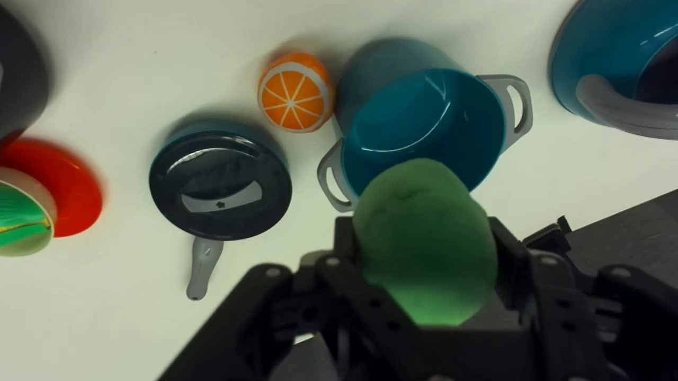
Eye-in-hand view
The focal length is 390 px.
the pear plush toy at (424, 237) is the destination; in depth from the camera, the orange-slice toy at (294, 95) goes closer
Distance to the camera of the lidded pan at (222, 180), compared with the pear plush toy at (424, 237): farther.
Looking at the image, the orange-slice toy at (294, 95) is positioned relative to the pear plush toy at (424, 237) in this vertical direction: up.
To place the lidded pan at (222, 180) at the black pot at (19, 89), the robot would have to move it horizontally to the left in the image.
In the image, the black pot at (19, 89) is, relative to the orange-slice toy at (294, 95), on the left.
